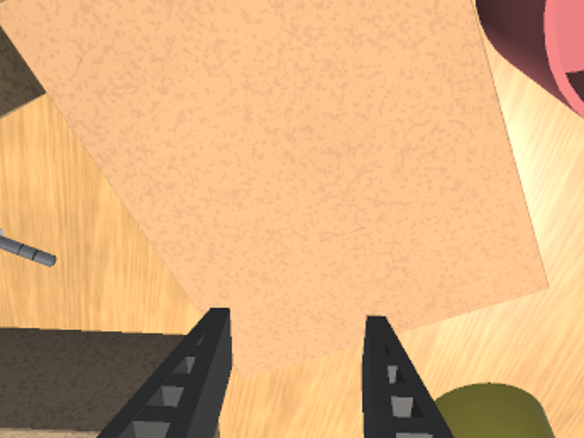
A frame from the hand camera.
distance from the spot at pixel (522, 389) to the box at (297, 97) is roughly 23 centimeters
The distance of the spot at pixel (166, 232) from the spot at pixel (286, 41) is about 11 centimeters.
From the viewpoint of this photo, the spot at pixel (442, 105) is 20 centimeters away.
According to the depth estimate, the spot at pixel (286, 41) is 19 centimeters from the camera.
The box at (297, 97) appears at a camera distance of 20 centimeters.
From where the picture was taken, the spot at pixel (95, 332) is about 31 centimeters away.
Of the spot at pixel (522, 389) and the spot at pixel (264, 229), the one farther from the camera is the spot at pixel (522, 389).
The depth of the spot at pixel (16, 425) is 25 centimeters.
